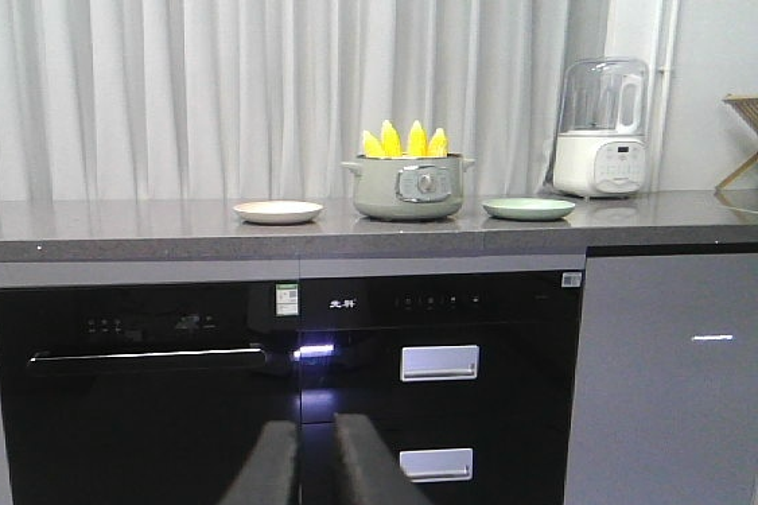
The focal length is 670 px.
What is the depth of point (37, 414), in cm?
133.4
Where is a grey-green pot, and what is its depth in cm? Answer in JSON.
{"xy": [408, 189], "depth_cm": 138.3}
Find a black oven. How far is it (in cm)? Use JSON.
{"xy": [140, 406], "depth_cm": 135.2}
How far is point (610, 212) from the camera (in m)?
1.554
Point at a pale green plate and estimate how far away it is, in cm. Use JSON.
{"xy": [529, 208], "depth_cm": 154.8}
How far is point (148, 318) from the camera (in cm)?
131.7
